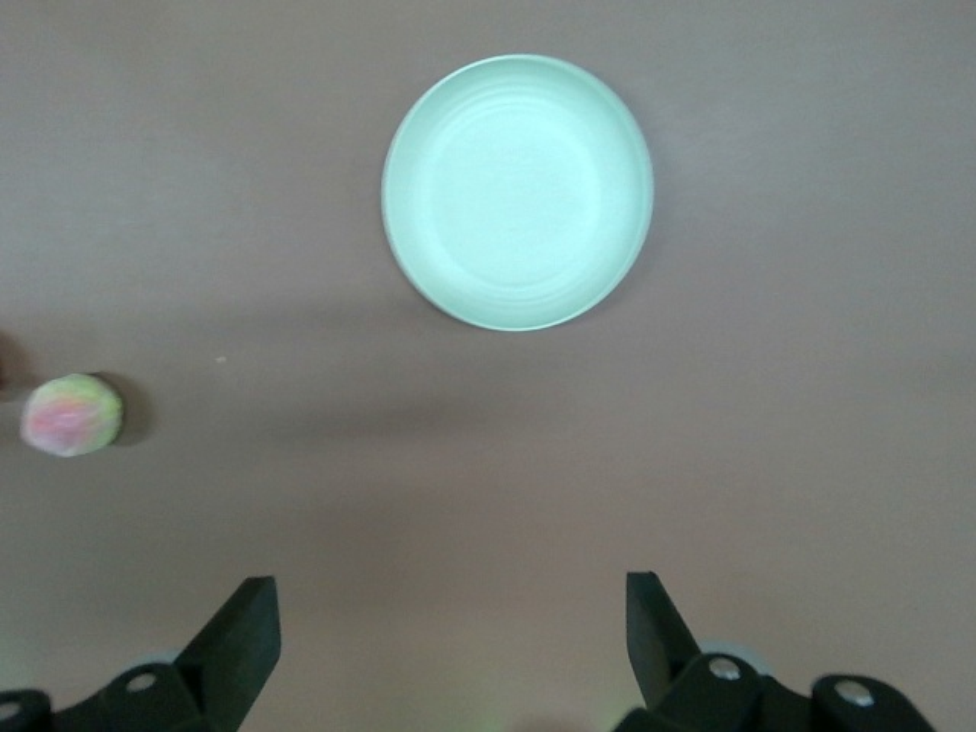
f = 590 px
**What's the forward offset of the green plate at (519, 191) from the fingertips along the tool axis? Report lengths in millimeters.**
366 millimeters.

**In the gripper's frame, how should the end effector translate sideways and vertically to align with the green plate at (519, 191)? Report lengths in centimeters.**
Right by 3.8 centimeters, up by 17.1 centimeters.

